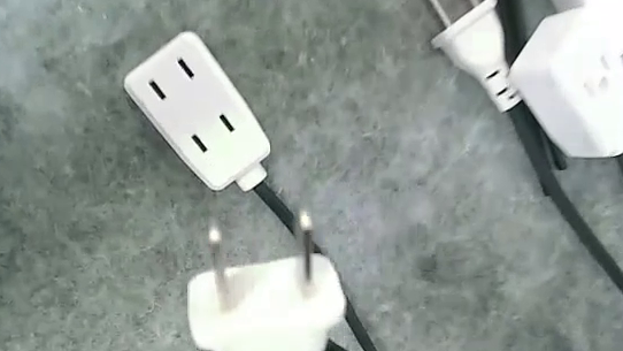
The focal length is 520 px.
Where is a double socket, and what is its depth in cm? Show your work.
Location: (198, 108)
Edges: (155, 54), (255, 184)
Size in pixels = sqrt((255 - 155)^2 + (184 - 54)^2) = 164 px
True size: about 5.4 cm
Depth = focal length * true size / size in pixels = 520 * 5.4 / 164 = 17.1 cm
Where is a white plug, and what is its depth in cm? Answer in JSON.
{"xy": [267, 323], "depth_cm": 10.5}
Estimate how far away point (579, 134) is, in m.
0.186
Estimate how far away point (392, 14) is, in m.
0.191
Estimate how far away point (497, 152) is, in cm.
20.6
